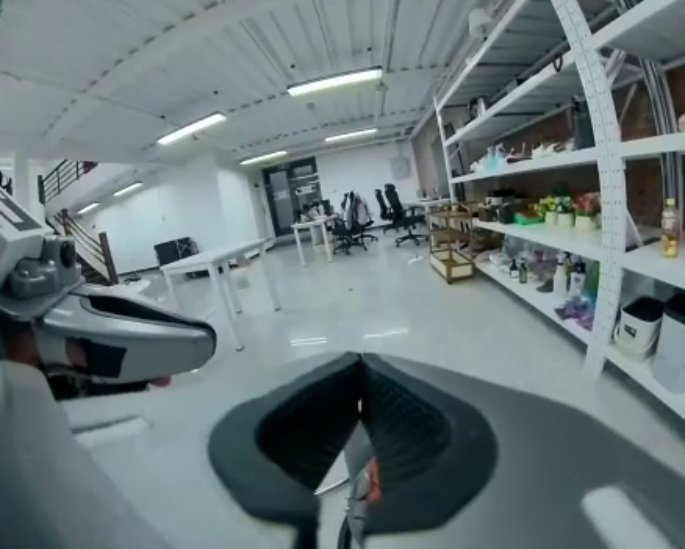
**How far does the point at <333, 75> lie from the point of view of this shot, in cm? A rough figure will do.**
216 centimetres

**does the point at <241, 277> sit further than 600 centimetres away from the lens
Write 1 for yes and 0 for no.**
0

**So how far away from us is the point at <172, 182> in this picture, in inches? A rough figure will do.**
186 inches

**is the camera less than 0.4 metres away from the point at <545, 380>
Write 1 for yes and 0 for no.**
0

